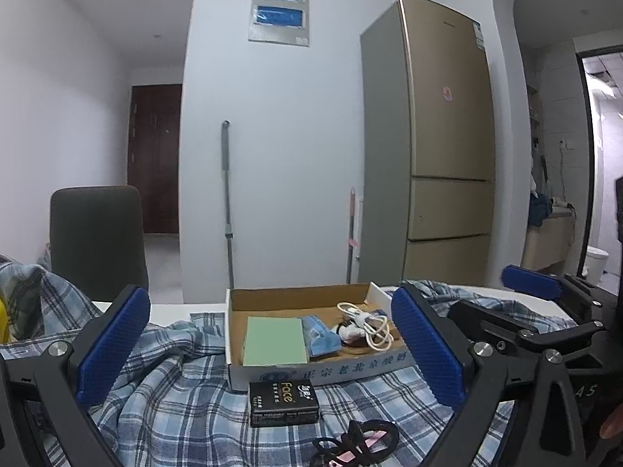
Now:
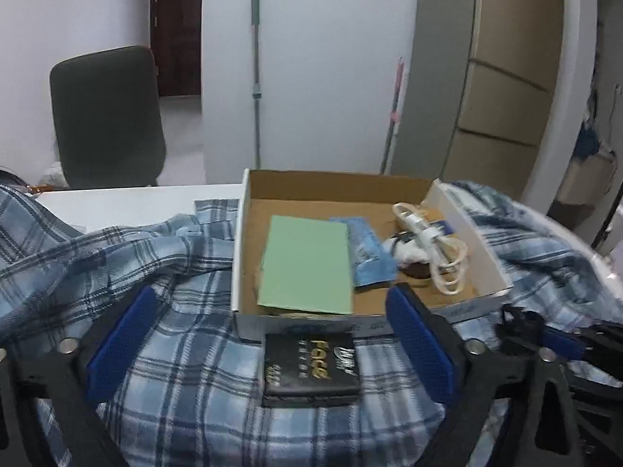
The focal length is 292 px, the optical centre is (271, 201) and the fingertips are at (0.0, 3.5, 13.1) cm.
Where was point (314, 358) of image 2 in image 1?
[283, 392]
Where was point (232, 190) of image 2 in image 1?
[217, 307]
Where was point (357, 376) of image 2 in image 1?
[315, 401]
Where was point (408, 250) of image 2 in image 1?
[349, 330]
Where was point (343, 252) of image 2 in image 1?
[300, 336]
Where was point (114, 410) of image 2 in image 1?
[147, 430]
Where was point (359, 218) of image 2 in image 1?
[312, 315]
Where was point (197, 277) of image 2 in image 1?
[198, 359]
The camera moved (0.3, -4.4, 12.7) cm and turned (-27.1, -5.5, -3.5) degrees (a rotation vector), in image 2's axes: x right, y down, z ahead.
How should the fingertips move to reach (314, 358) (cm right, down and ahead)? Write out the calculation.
In image 1: (283, 392)
Lens distortion: too large to triangulate
Depth ≈ 16.8 cm
Right of the camera ≈ 2.8 cm
Down from the camera ≈ 10.1 cm
From the fingertips = (right, down, depth) - fingertips = (2.8, 10.1, 16.8) - (0.0, 3.5, 13.1) = (2.8, 6.6, 3.7) cm
If I closed now, would that point be between the fingertips? no
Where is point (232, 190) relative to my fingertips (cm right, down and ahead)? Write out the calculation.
In image 1: (217, 307)
Lens distortion: too large to triangulate
Depth ≈ 37.4 cm
Right of the camera = (x - centre x) × depth / focal length = (232 - 271) × 37.4 / 292 = -5.0 cm
Down from the camera = (y - centre y) × depth / focal length = (190 - 201) × 37.4 / 292 = -1.4 cm
From the fingertips = (right, down, depth) - fingertips = (-5.0, -1.4, 37.4) - (0.0, 3.5, 13.1) = (-5.0, -4.9, 24.3) cm
If I closed now, would that point be between the fingertips? no
